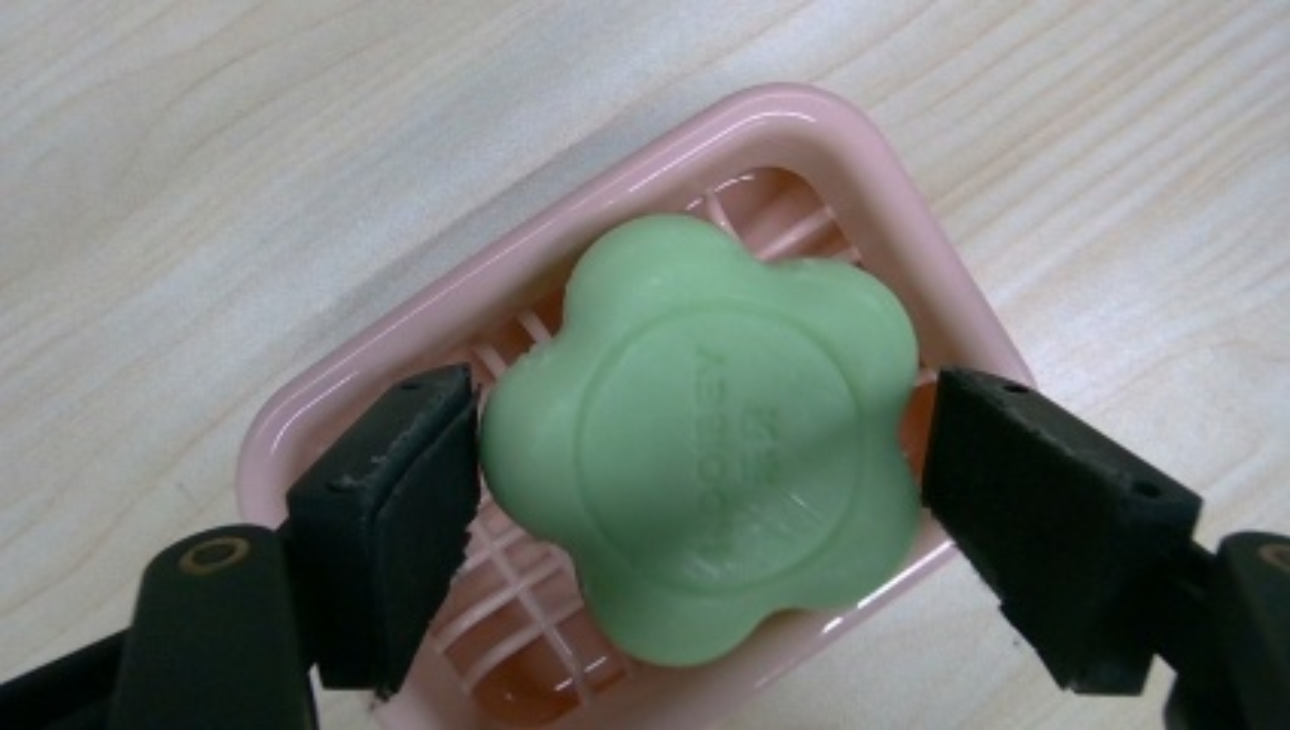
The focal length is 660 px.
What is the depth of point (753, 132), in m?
0.106
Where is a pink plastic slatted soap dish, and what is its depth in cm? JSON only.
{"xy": [777, 165], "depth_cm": 11.5}
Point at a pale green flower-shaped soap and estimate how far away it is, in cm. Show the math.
Location: (692, 448)
Edges: (570, 550), (888, 290)
Span in pixels = sqrt((888 - 570)^2 + (550 - 290)^2) = 411 px
Actual span: about 5.7 cm
Depth = focal length * actual span / span in pixels = 660 * 5.7 / 411 = 9.2 cm
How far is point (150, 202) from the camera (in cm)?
13.3
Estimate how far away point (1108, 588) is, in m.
0.066
